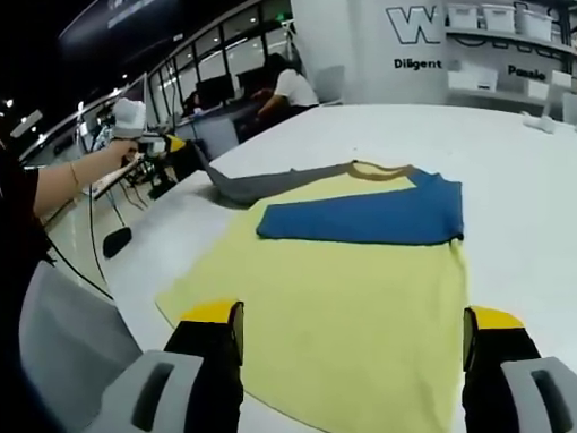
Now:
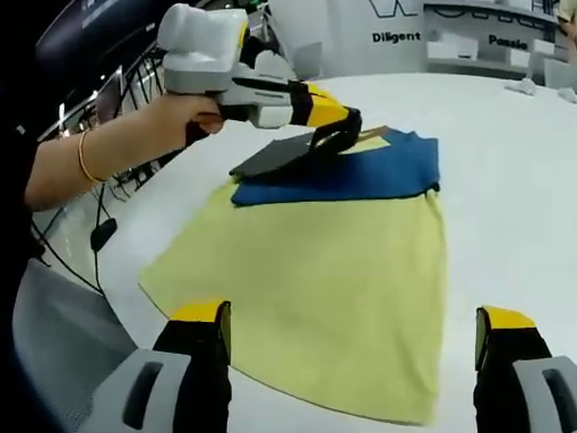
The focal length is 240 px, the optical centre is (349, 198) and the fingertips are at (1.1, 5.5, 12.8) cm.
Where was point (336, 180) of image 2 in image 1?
[361, 220]
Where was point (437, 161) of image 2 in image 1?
[461, 207]
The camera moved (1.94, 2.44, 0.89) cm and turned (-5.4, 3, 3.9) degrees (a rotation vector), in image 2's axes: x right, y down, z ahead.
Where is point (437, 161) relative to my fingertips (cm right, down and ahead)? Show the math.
Same point in image 1: (461, 207)
Lens distortion: too large to triangulate
Depth by eye: about 32.2 cm
Right of the camera: about 12.5 cm
Down from the camera: about -5.2 cm
Offset = (right, down, depth) - fingertips = (12.5, -5.2, 32.2) - (1.1, 5.5, 12.8) = (11.4, -10.7, 19.4) cm
Between the fingers? no
